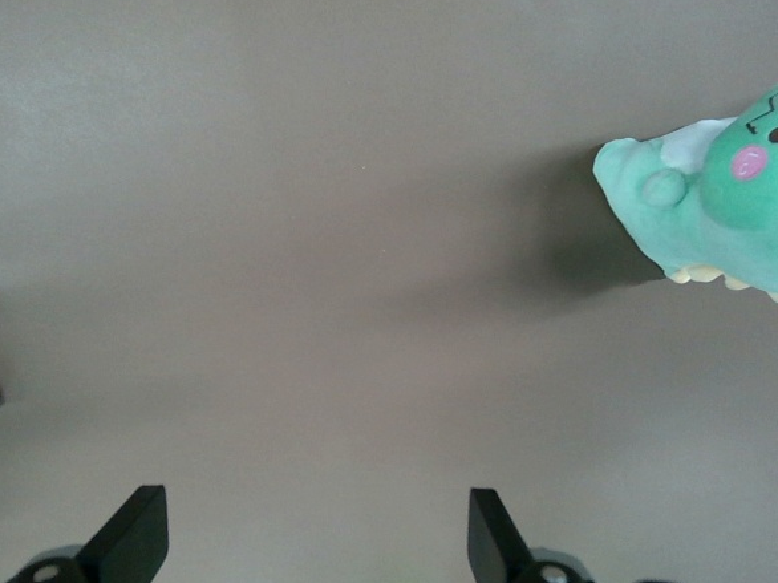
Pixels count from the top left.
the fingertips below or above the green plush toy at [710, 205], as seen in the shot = below
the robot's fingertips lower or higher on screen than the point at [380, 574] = higher
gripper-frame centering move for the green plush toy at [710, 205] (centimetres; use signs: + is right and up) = [22.5, 10.8]
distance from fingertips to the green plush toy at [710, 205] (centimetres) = 29.3
